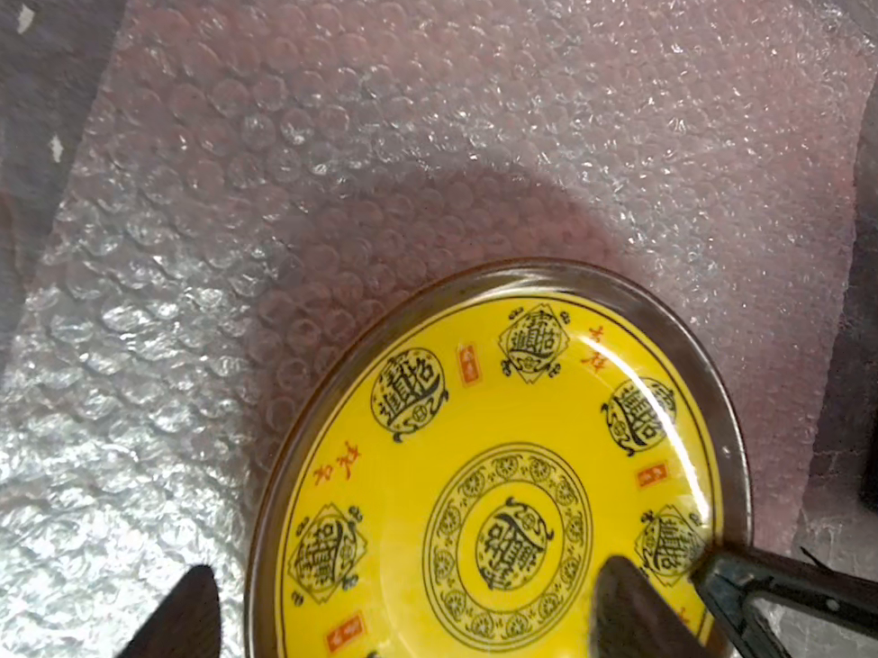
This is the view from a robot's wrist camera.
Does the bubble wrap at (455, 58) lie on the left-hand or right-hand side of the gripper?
Right
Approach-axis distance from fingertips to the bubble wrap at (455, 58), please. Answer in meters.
0.14 meters
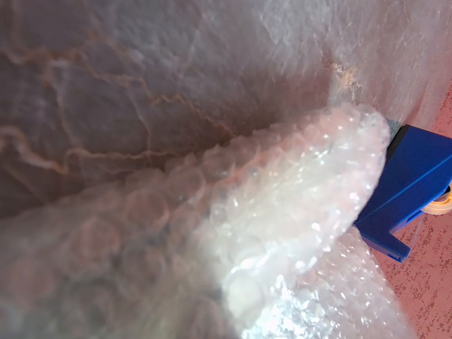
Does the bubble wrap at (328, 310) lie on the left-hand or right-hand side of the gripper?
Right
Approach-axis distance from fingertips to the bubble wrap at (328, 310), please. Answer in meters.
0.02 meters
